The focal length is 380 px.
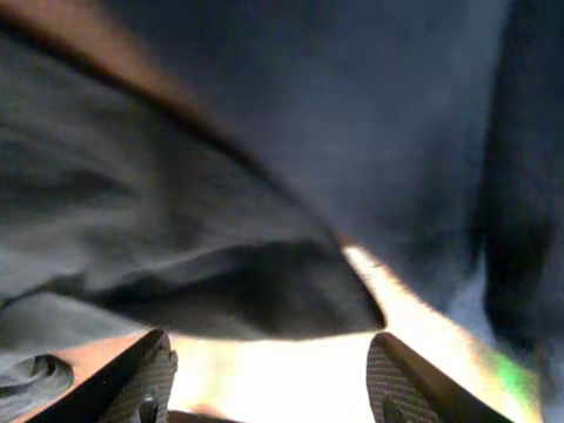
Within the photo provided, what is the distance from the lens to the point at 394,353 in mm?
79

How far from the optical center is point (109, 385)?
0.208 feet

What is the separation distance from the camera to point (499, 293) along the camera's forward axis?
78 mm

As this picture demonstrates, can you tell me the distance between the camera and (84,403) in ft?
0.19

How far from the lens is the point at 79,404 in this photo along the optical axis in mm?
57

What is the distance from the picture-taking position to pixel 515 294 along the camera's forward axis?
0.249 feet

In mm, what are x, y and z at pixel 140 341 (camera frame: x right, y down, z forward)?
(-31, 28, 81)

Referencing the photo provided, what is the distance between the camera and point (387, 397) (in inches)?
3.28

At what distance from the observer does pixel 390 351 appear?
0.08 m

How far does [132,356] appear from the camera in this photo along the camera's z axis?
75mm
